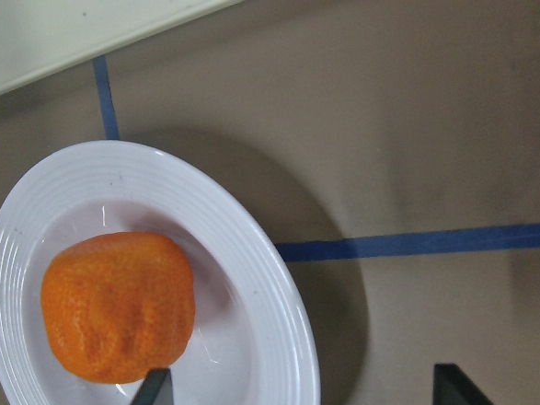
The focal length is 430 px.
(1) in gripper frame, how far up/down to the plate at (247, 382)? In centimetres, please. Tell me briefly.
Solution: It's 3 centimetres down in the gripper's frame.
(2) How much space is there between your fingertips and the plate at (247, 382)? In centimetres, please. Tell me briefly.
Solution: 7 centimetres, roughly.
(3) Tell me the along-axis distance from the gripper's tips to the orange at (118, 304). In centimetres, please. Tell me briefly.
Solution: Around 3 centimetres to go.
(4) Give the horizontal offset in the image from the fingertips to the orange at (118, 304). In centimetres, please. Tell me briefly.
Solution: Just about 8 centimetres to the left.
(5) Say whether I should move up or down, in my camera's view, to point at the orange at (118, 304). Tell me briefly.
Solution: It's up.
